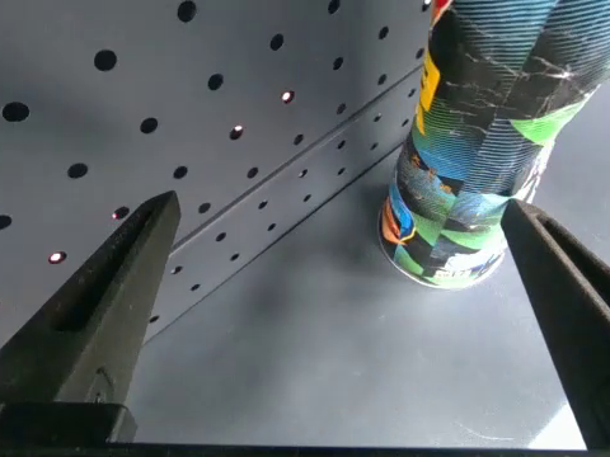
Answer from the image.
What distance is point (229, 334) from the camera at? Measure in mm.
Depth: 200 mm.
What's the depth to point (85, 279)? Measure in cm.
I'd say 8.9 cm.
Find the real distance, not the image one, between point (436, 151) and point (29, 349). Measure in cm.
That's roughly 12.3 cm.
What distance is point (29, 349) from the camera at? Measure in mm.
Around 74 mm.
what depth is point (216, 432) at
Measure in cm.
Estimated at 18.0 cm.
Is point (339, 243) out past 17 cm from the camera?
Yep
